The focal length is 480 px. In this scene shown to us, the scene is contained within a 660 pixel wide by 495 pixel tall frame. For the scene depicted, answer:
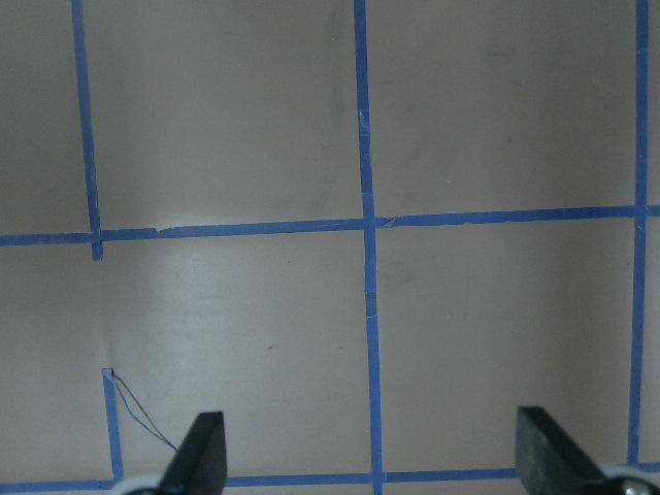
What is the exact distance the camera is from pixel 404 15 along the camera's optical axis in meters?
0.41

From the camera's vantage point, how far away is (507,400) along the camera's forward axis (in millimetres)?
439

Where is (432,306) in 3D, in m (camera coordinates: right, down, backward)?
(0.090, 0.053, -0.431)

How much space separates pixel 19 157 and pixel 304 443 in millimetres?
367

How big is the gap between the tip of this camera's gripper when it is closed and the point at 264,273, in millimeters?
283

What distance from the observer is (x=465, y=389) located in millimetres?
439

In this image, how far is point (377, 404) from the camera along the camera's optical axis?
0.44m

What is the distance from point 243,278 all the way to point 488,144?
0.24 m

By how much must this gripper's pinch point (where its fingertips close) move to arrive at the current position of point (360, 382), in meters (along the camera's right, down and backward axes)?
(0.014, 0.066, -0.280)

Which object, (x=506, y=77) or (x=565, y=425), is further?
(x=565, y=425)

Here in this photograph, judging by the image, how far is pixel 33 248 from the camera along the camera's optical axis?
43.4 centimetres

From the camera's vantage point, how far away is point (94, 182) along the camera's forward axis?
1.398 feet

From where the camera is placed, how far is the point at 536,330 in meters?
0.43

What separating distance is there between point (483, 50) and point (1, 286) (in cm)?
47.8

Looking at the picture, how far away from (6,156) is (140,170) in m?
0.12

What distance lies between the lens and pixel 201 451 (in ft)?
0.40

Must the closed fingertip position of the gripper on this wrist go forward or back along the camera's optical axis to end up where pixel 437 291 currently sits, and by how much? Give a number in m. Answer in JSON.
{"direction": "forward", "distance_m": 0.270}

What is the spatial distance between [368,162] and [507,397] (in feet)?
0.82

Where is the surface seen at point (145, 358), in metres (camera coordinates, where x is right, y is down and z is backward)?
(-0.172, 0.102, -0.443)

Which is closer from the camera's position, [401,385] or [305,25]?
[305,25]

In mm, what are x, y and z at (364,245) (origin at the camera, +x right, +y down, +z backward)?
(29, -1, -427)

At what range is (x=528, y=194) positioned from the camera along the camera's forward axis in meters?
0.42

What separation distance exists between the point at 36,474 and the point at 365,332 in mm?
346

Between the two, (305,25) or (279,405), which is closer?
(305,25)

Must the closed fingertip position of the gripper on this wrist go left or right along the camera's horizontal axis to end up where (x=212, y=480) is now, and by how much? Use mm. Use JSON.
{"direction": "left", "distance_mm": 44}
